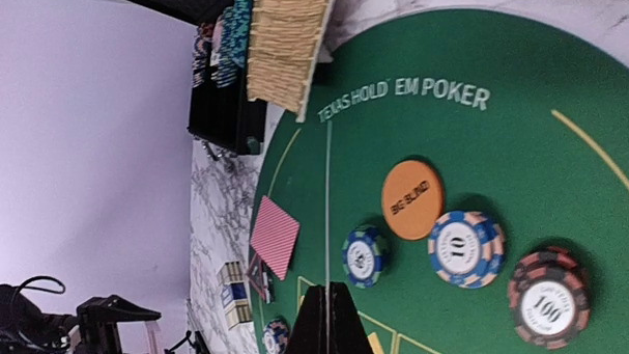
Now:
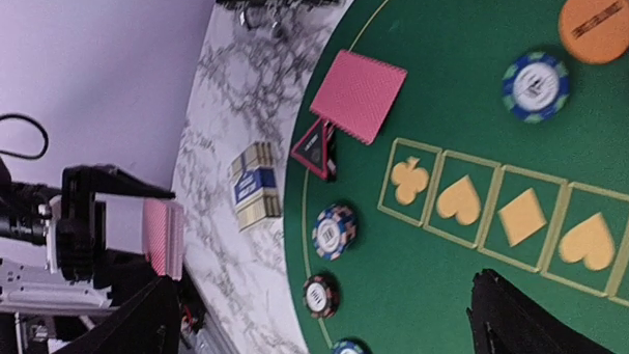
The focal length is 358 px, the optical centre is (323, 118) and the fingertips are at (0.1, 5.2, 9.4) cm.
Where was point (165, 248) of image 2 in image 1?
out of view
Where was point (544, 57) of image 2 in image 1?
[364, 236]
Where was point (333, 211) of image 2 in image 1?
[270, 326]
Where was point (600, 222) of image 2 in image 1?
out of view
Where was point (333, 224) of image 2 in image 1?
[270, 336]
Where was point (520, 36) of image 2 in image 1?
[361, 203]
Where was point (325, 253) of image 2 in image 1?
out of view
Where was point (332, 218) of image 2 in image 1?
[269, 332]
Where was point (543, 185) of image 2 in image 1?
[382, 331]
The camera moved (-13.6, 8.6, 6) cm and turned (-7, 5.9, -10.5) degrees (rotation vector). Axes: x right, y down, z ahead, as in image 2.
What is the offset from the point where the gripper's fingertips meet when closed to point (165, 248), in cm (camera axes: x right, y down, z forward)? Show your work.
Match in image 1: out of view, so can't triangulate
Depth ≈ 25.3 cm
Right of the camera ≈ -12.5 cm
Down from the camera ≈ 10.3 cm
From the fingertips = (right, down, depth) - fingertips = (-12.5, 10.3, 25.3) - (0.1, 5.2, 9.4) = (-12.6, 5.1, 15.9) cm
Between the fingers? no
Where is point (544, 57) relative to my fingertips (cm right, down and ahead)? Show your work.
Match in image 1: (364, 236)
Lens distortion: too large to triangulate
Depth ≈ 17.6 cm
Right of the camera ≈ 12.7 cm
Down from the camera ≈ -3.5 cm
From the fingertips = (right, down, depth) - fingertips = (12.7, -3.5, 17.6) - (0.1, 5.2, 9.4) = (12.6, -8.7, 8.2) cm
Between the fingers? no
